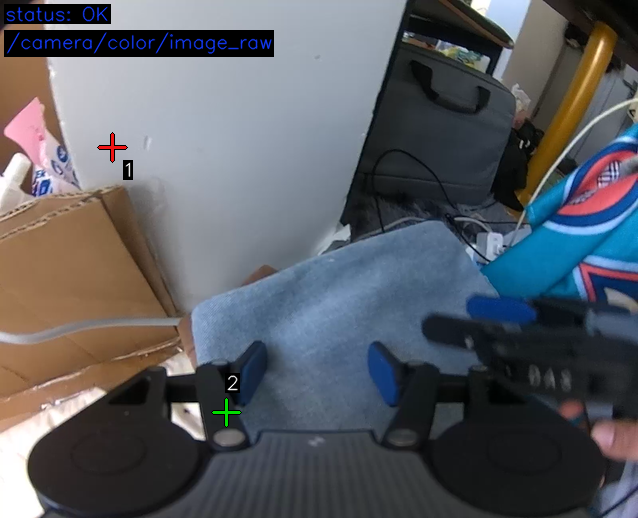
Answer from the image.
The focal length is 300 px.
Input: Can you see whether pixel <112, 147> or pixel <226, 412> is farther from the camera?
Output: pixel <112, 147>
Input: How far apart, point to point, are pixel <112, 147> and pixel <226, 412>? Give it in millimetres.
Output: 170 millimeters
